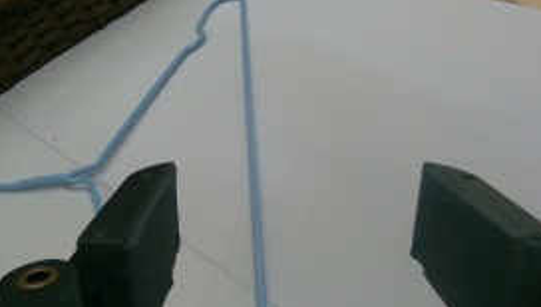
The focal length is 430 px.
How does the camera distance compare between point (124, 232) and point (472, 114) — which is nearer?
point (124, 232)

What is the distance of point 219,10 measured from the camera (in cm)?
38.5

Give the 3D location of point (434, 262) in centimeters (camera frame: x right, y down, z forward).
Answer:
(3.6, 2.4, 9.5)

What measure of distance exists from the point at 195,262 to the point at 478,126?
0.600 feet

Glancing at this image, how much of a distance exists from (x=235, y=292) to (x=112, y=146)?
136 mm

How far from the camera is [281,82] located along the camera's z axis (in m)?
0.311

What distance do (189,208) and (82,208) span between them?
6.7 cm

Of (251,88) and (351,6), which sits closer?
(251,88)

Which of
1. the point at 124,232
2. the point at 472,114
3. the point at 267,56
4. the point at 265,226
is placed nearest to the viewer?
the point at 124,232

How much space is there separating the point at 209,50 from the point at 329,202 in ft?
0.570

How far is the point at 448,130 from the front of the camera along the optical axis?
0.263m

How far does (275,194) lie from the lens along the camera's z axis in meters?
0.246

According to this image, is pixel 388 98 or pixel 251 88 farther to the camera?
pixel 251 88

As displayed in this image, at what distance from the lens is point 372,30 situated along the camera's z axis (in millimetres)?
339

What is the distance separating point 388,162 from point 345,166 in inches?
0.98

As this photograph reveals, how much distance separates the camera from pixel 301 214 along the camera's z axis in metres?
0.235

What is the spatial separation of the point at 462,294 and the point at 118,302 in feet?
0.214

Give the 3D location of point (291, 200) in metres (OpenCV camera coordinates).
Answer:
(0.012, 0.026, 0.241)

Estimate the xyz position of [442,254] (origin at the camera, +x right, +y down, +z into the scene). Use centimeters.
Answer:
(3.7, 2.1, 9.2)

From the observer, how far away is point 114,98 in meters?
0.320

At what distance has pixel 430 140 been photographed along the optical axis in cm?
26.0

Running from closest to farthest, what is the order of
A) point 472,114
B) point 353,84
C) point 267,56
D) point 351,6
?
1. point 472,114
2. point 353,84
3. point 267,56
4. point 351,6

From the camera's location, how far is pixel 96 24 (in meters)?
0.383
